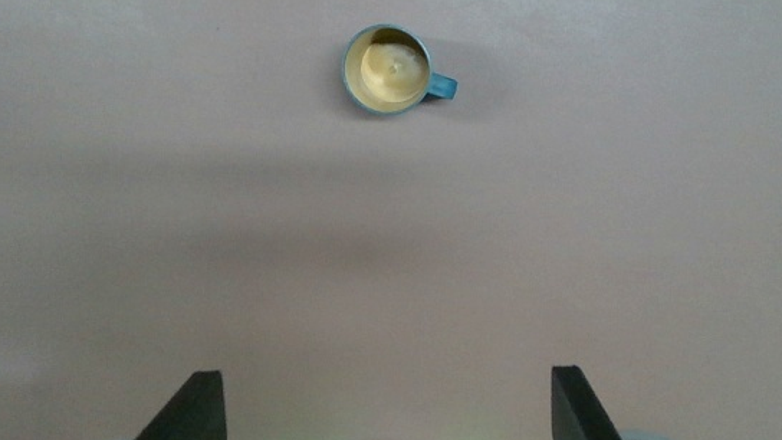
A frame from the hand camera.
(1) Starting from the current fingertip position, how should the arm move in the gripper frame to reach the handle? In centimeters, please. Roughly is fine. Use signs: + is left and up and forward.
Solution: -3, 10, 39
